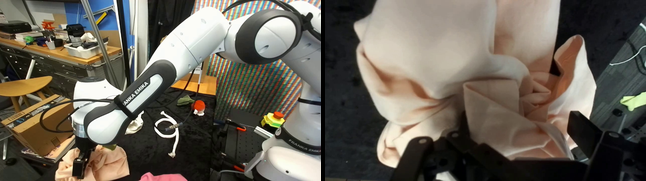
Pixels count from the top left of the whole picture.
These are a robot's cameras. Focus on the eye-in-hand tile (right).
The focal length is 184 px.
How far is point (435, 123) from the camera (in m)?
0.143
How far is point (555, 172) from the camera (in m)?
0.087
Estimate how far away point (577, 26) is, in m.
0.180
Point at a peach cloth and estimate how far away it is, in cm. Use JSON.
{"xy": [465, 60], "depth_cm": 12.4}
